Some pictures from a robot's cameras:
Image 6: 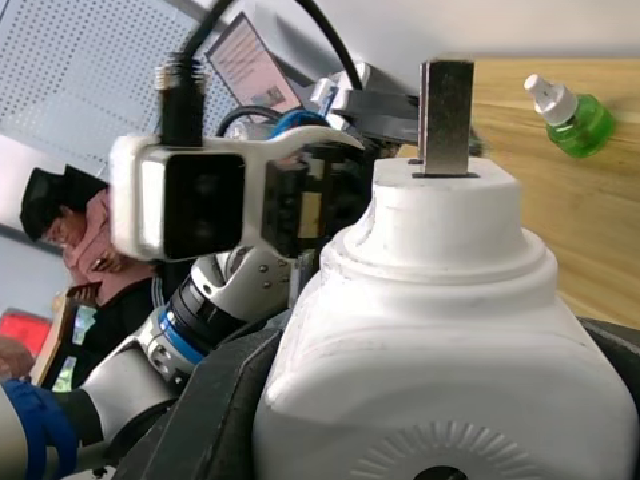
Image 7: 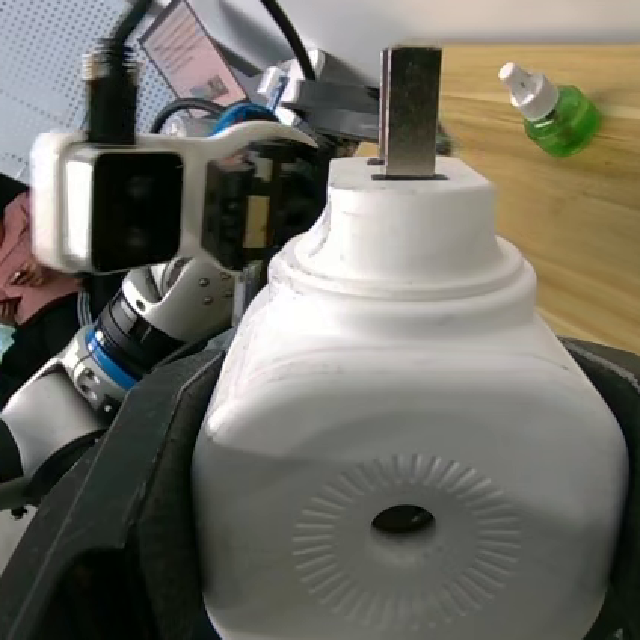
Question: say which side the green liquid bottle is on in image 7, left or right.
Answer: Right

